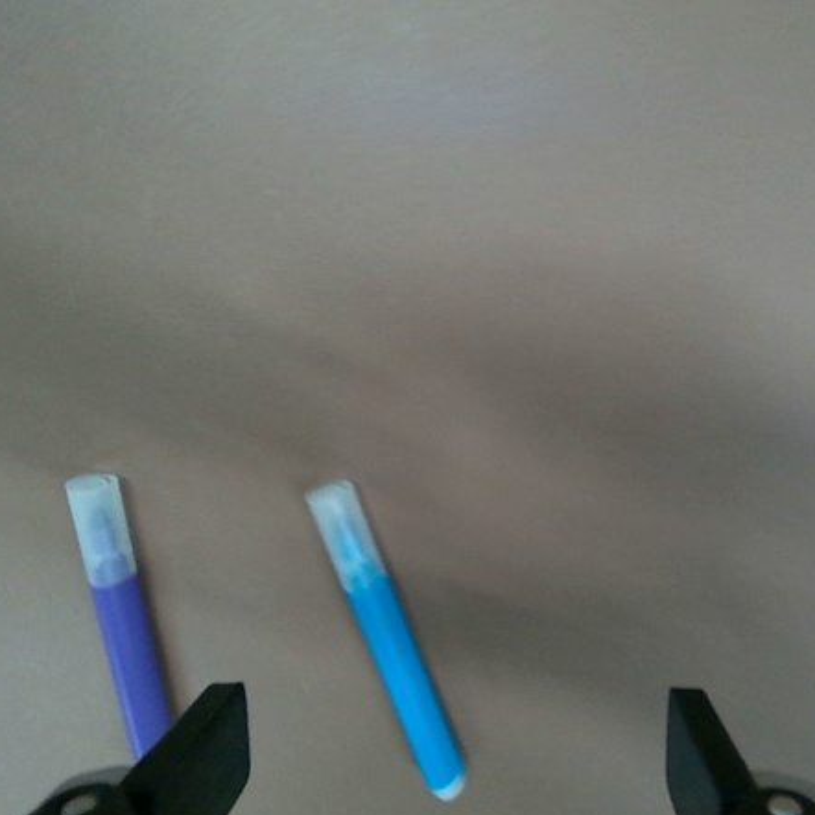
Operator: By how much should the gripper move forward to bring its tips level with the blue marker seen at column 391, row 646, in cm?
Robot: 8.4 cm
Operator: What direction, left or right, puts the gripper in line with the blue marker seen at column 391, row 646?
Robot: left
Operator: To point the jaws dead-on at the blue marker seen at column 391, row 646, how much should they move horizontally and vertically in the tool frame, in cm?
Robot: left by 3.1 cm, down by 2.0 cm
